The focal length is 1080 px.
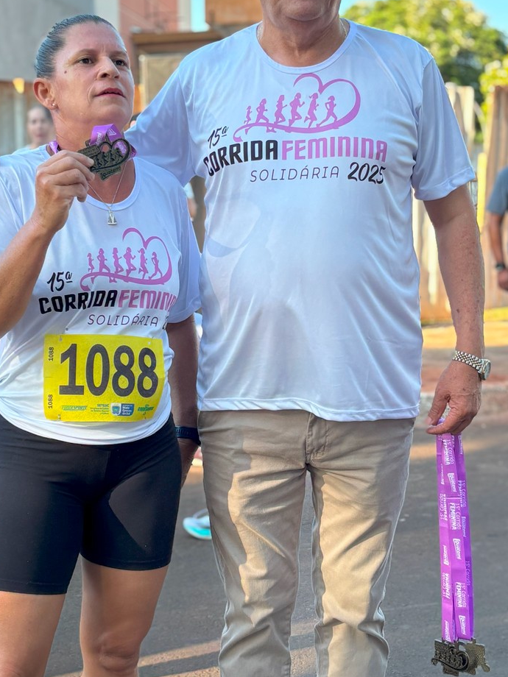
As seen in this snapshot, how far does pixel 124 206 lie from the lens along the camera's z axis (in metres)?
2.48

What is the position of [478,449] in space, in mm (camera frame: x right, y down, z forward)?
(1482, 737, 7242)

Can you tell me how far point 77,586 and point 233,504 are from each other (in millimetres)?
1943

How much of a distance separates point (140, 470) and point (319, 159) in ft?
2.75

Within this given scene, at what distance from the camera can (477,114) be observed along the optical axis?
15.4 metres

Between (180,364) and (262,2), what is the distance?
937mm

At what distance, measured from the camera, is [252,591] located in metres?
2.63

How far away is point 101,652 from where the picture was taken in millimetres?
2484

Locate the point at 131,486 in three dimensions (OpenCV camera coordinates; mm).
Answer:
(-273, 328, 2411)

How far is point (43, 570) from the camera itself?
2.27 m

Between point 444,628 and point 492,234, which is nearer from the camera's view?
point 444,628

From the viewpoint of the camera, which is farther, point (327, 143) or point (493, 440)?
point (493, 440)

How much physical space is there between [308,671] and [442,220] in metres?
1.74

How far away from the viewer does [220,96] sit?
2.67 metres

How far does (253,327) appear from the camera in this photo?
2611mm

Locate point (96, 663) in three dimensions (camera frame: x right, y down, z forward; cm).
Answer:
(-36, 75, 250)

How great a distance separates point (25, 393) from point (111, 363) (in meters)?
0.20

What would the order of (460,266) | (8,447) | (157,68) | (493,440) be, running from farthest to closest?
(157,68)
(493,440)
(460,266)
(8,447)

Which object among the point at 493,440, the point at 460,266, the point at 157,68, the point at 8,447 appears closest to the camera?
the point at 8,447

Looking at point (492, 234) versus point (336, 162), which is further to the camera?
point (492, 234)

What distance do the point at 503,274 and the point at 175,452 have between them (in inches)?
241

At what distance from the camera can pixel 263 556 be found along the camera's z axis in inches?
104

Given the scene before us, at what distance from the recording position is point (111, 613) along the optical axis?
8.01ft
